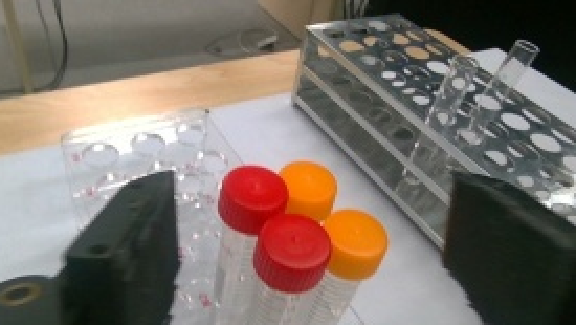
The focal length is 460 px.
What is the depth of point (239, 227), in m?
0.14
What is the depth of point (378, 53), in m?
0.34
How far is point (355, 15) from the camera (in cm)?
181.0
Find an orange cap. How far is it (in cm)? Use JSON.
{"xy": [359, 240], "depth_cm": 13.7}
